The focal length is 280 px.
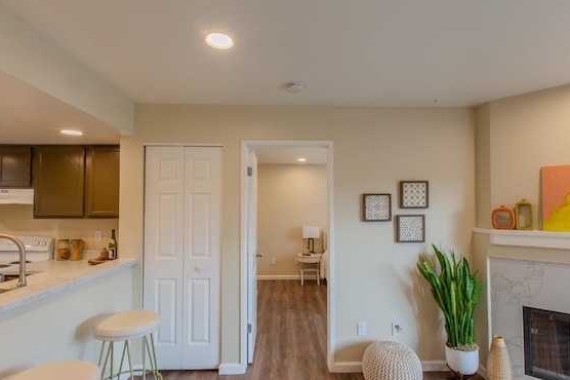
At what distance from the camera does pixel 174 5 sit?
136 cm

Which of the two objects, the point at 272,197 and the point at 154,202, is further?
the point at 272,197

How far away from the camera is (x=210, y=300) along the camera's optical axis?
8.29ft

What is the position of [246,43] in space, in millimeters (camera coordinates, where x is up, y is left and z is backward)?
(855, 223, -1663)

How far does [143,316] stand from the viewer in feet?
6.40

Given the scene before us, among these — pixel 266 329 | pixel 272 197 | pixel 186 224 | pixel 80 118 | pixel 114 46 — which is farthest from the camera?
pixel 272 197

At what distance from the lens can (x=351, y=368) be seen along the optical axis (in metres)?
2.46

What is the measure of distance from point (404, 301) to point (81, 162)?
3.54 metres

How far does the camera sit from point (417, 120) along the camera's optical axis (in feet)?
8.66

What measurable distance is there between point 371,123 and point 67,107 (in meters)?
2.40

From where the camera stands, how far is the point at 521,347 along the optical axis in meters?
2.17

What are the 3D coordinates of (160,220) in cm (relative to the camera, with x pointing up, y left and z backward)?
(-29, 115, -258)

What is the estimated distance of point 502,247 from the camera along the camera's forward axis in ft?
7.53

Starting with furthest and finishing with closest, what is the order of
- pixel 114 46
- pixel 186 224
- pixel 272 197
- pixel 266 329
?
pixel 272 197
pixel 266 329
pixel 186 224
pixel 114 46

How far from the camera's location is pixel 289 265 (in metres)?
5.81

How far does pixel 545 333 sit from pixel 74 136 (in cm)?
452

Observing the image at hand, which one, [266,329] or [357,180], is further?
[266,329]

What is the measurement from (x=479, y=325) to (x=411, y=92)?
2.17 metres

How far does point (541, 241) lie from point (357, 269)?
146cm

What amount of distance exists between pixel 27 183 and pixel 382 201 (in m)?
3.66

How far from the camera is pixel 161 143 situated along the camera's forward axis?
260 cm

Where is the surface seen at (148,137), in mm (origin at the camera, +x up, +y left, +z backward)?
(482, 1260, -2606)

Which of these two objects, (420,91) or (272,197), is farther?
(272,197)
